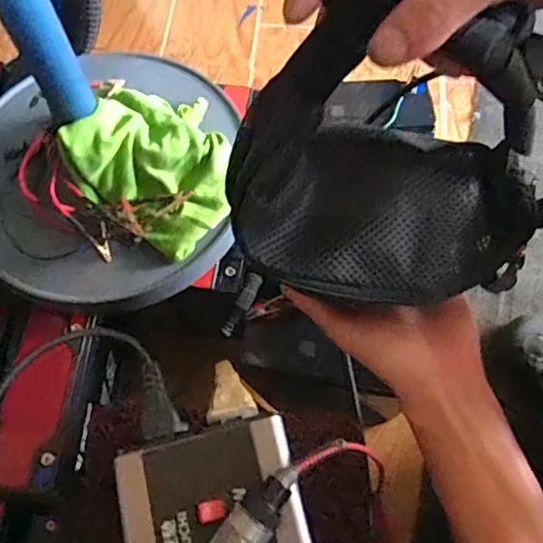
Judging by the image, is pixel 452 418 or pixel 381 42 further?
pixel 452 418

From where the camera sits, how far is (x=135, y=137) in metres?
0.499

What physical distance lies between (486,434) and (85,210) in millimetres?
367

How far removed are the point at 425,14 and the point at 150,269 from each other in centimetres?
36.3

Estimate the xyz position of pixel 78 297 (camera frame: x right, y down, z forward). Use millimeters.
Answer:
(-178, 23, 516)

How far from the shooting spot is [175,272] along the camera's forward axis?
52.6 cm

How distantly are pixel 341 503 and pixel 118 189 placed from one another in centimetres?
32.6

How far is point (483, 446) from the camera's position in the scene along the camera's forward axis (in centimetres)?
35.2

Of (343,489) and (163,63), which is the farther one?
(163,63)

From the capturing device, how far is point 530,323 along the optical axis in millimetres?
661

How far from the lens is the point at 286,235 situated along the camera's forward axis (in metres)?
0.322

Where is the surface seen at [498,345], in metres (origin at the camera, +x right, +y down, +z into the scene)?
(0.262, 0.085, 0.647)

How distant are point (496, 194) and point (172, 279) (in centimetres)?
30.9

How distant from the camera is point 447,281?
13.20 inches

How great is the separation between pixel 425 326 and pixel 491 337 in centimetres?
30.9

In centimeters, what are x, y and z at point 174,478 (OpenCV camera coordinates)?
(-5.6, 12.0, 32.7)

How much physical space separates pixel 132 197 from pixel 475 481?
1.191 feet

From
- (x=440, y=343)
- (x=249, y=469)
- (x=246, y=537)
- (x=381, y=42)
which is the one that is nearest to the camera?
(x=381, y=42)

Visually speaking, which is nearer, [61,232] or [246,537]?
[246,537]

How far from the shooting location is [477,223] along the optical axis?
13.11 inches

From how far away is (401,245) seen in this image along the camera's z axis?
1.089 ft

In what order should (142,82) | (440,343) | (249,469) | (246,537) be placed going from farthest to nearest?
(142,82), (440,343), (249,469), (246,537)

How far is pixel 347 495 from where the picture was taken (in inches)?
15.13
